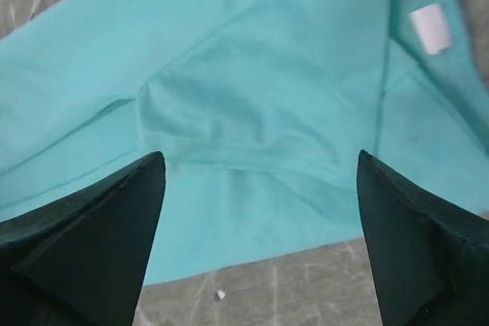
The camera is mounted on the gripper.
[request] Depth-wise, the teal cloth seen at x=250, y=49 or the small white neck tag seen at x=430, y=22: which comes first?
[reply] Going with the small white neck tag.
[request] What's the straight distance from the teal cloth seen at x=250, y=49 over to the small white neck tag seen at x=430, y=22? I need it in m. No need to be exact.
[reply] Roughly 0.11 m.
